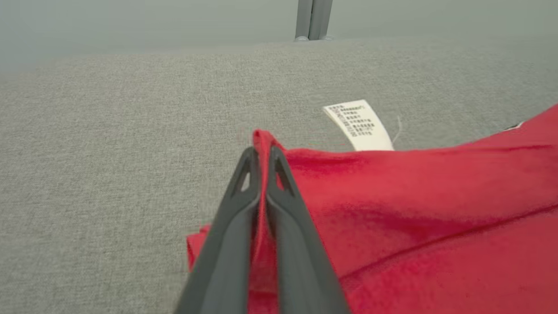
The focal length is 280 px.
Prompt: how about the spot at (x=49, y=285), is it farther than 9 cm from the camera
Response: yes

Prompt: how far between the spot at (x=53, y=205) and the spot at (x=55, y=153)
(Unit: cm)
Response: roughly 4.7 cm

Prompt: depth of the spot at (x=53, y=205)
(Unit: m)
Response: roughly 0.155 m

